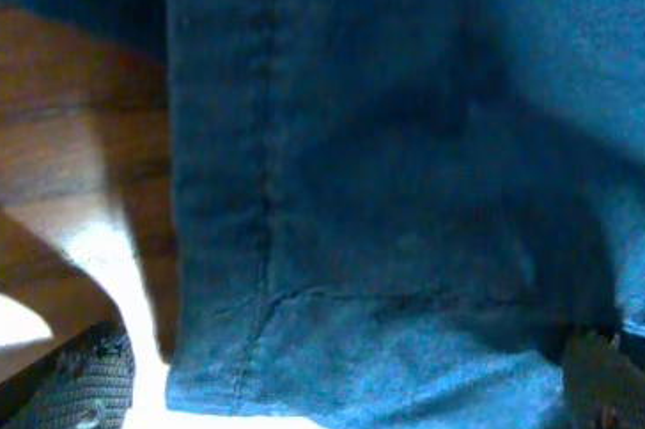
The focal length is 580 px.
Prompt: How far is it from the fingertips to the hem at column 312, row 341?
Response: about 7 millimeters

